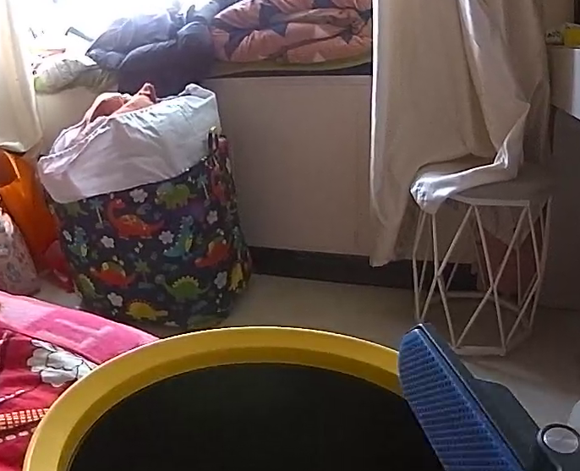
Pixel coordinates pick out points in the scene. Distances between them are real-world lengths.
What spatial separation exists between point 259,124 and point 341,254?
1.539ft

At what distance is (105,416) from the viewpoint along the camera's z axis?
0.981 feet

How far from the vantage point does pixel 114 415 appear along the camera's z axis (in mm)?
305

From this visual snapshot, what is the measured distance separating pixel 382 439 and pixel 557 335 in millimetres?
1130

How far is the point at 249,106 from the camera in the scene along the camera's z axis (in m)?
1.524

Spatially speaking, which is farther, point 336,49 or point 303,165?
point 303,165

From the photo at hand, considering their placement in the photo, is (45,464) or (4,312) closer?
(45,464)

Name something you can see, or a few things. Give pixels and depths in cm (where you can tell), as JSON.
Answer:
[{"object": "dinosaur-print laundry basket", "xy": [159, 239], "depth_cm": 125.9}, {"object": "white wire stool", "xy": [482, 271]}]

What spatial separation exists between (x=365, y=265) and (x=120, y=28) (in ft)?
3.799

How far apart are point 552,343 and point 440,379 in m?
1.335

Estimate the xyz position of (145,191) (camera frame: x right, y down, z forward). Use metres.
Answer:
(-0.347, -0.104, 1.210)

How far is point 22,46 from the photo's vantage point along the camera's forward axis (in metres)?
1.600

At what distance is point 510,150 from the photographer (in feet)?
3.509

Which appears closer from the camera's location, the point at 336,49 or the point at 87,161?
the point at 87,161

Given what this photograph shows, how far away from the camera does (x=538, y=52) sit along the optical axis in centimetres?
109.7

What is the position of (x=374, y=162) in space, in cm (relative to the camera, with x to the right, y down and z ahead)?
(21.6, -18.0, 130.0)

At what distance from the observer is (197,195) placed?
129.0cm

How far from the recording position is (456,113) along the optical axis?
4.072 ft
